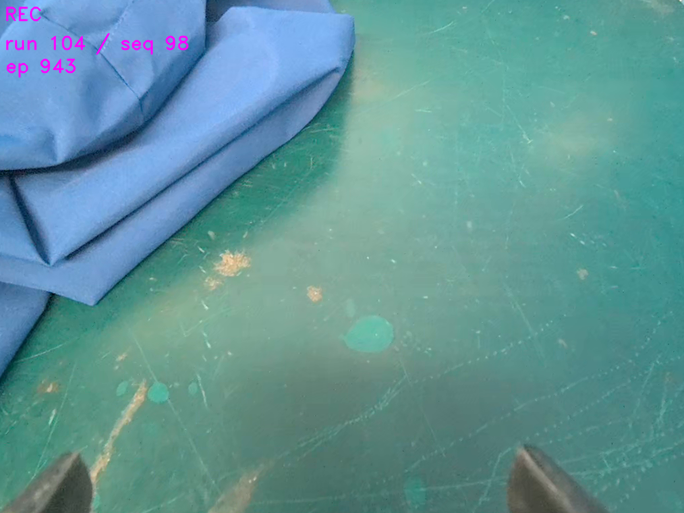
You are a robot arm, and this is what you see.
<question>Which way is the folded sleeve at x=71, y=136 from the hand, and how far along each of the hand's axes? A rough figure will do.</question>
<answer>0.09 meters to the left; 0.03 meters up; 0.13 meters forward</answer>
